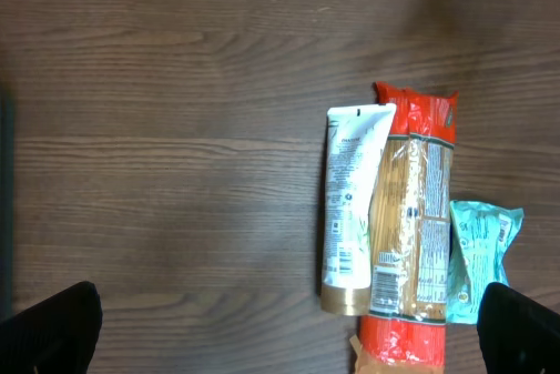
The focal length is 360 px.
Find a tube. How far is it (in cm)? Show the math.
Position in the image: (359, 123)
Opposite edges: (354, 315), (361, 105)
Size in pixels = √((361 − 354)² + (315 − 105)²) = 210 px
True size ≈ 20.9 cm
Distance = focal length × true size ÷ size in pixels = 360 × 20.9 ÷ 210 = 35.8 cm
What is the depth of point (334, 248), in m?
0.343
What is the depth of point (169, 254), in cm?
37.3
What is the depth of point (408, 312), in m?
0.349
